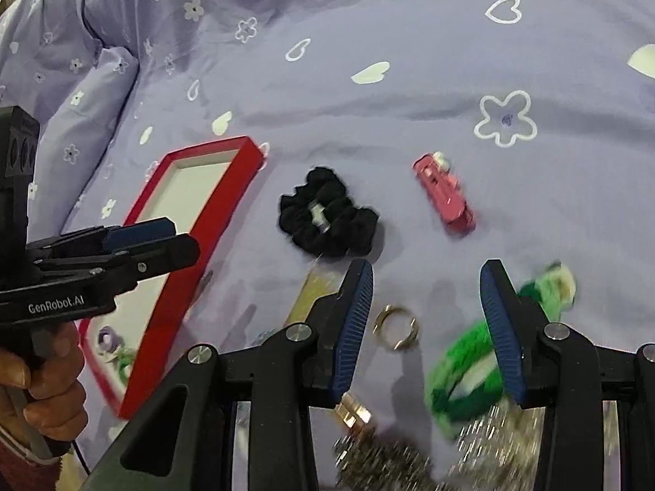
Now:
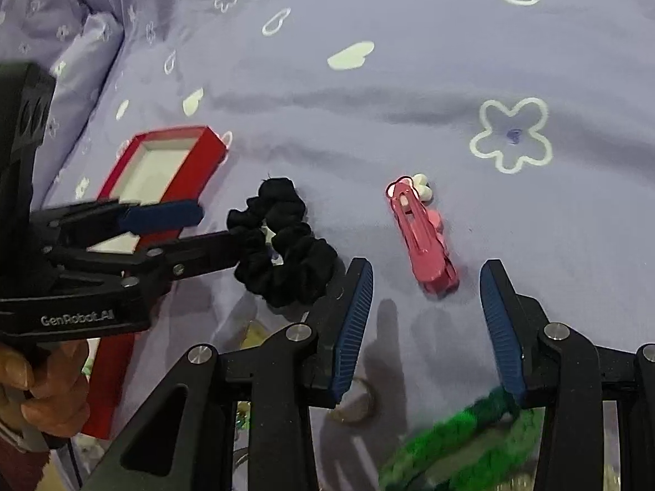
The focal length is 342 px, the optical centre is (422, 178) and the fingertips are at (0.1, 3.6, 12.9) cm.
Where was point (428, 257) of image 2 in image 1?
[451, 209]
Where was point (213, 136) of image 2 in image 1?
[253, 146]
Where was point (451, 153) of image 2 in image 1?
[460, 137]
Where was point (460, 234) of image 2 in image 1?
[474, 192]
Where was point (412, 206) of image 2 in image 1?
[435, 175]
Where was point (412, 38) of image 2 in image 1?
[421, 56]
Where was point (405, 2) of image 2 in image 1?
[411, 28]
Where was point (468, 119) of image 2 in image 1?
[471, 112]
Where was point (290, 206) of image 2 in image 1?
[336, 184]
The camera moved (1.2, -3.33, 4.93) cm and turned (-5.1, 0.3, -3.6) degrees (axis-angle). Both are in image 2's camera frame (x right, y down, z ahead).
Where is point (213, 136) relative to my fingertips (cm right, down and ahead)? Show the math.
In image 1: (253, 146)
Lens distortion: too large to triangulate
Depth by eye ≈ 23.7 cm
Right of the camera ≈ -16.8 cm
Down from the camera ≈ -3.4 cm
Offset = (right, down, depth) − fingertips = (-16.8, -3.4, 23.7) − (0.1, 3.6, 12.9) = (-16.9, -7.0, 10.8) cm
Would the fingertips close on that exact spot? no
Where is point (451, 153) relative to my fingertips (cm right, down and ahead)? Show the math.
In image 1: (460, 137)
Lens distortion: small
Without the rotation = (460, 137) rotated by (5.1, -0.3, 3.6) degrees = (462, 108)
Shift in y = 108 − 153 = -45 px
Pixels from centre = 108 − 178 = -70 px
Depth = (focal length × move down − pixels from centre × move ahead) / shift = (342 × (-3.33) − (-70) × 4.93) / (-45) = (-1138.86 − (-345.1)) / (-45) = -793.76 / (-45) = 17.6 cm
Right of the camera = (x − centre x) × depth / focal length = (451 − 422) × 17.6 / 342 = 1.5 cm
Down from the camera = (y − centre y) × depth / focal length = (153 − 178) × 17.6 / 342 = -1.3 cm
Offset = (right, down, depth) − fingertips = (1.5, -1.3, 17.6) − (0.1, 3.6, 12.9) = (1.4, -4.9, 4.7) cm
Would the fingertips close on that exact spot? no
